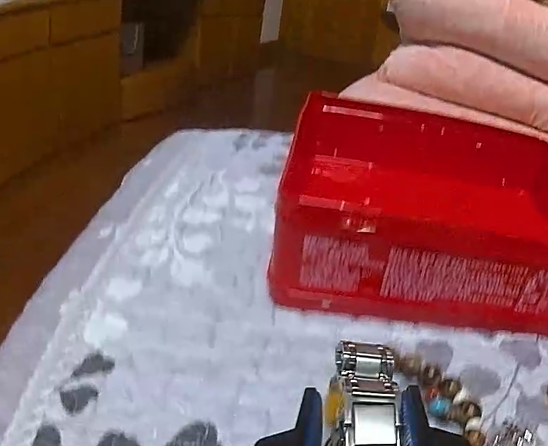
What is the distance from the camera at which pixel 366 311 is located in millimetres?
230

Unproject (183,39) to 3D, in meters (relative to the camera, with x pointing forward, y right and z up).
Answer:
(2.162, -0.523, 0.994)

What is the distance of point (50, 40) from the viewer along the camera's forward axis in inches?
51.92

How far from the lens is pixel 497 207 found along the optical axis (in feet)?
1.230

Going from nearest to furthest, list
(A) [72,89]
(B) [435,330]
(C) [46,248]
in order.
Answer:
(B) [435,330], (C) [46,248], (A) [72,89]

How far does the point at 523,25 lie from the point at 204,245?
0.904 metres

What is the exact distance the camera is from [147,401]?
178mm

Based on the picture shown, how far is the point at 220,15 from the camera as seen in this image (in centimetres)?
226.2

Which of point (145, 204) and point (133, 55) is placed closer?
point (145, 204)

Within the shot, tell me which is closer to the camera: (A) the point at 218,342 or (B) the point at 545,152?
(A) the point at 218,342

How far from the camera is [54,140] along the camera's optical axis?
1503 mm

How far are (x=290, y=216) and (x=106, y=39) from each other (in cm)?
172.0

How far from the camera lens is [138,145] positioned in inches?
66.27

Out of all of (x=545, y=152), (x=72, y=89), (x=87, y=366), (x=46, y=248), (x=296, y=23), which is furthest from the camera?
(x=296, y=23)

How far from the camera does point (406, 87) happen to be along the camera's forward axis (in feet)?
3.189

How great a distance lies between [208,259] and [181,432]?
4.88 inches

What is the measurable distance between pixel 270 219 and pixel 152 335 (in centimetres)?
13.6

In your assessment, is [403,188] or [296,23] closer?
[403,188]

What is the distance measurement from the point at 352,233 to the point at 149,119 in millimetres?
1919

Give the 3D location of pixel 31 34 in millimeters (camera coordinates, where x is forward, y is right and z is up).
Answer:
(1233, -867, 672)

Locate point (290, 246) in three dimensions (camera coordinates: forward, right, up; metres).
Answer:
(0.218, 0.008, -0.012)

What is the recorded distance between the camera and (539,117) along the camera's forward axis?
33.84 inches

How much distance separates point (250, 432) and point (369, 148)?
1.022 feet
